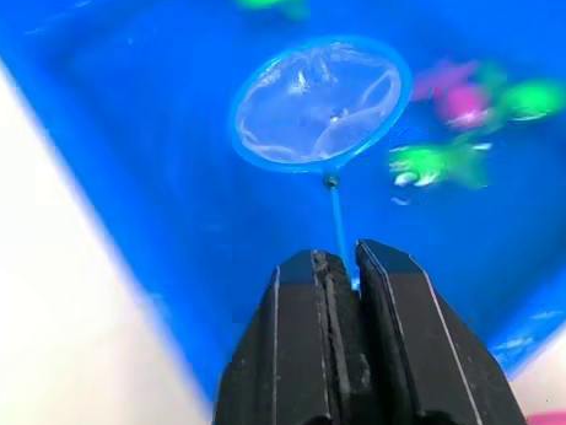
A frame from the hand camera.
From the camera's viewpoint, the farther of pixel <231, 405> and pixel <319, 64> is pixel <319, 64>.
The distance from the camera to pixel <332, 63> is 195 millimeters.
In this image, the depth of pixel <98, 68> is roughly 268 millimeters.
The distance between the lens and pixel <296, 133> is 194 millimeters.
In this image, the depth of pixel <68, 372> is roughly 210 millimeters.
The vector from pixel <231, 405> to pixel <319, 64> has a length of 162 millimeters.
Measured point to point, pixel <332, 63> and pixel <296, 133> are 32 millimeters apart.
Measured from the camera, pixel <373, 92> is 186 millimeters away.
